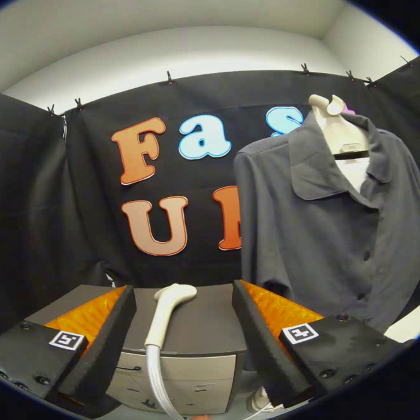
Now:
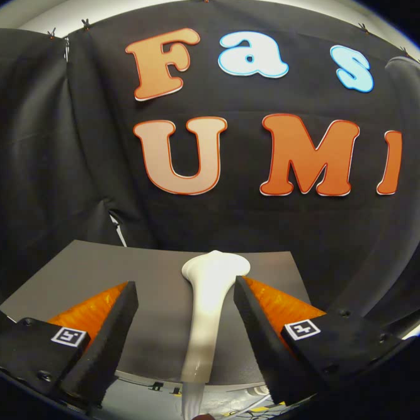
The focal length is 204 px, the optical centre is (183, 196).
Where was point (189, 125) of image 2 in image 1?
[161, 204]
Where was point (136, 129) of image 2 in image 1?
[123, 207]
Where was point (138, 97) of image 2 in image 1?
[123, 182]
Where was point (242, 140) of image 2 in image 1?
[200, 211]
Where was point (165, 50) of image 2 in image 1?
[141, 139]
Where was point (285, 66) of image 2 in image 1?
[228, 144]
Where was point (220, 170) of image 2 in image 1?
[186, 235]
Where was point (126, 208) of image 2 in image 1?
[119, 269]
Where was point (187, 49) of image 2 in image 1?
[157, 138]
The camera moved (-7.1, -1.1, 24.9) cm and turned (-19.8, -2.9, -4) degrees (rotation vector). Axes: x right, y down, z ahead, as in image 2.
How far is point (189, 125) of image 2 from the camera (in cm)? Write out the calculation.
Match in image 1: (161, 204)
Lens distortion: too large to triangulate
Depth by eye ≈ 69.3 cm
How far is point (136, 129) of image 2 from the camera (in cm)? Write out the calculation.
Match in image 1: (123, 207)
Lens distortion: too large to triangulate
Depth by eye ≈ 74.9 cm
